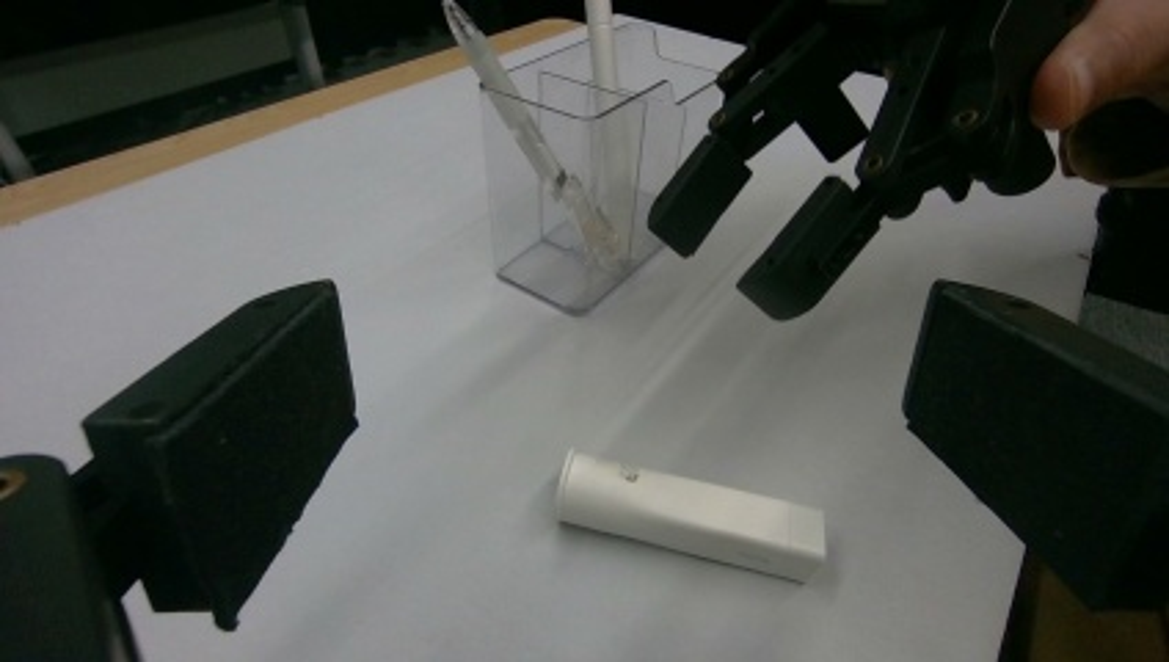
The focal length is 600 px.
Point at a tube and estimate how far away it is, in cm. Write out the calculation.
Pixel: (690, 511)
Opposite edges: (557, 483), (825, 550)
Span in pixels = √((825 - 557)² + (550 - 483)²) = 276 px
Actual span ≈ 8.9 cm
Distance from the camera = focal length · actual span / span in pixels = 600 · 8.9 / 276 = 19.3 cm
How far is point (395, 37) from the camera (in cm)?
247.2
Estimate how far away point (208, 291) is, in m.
0.31
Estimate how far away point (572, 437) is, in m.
0.24
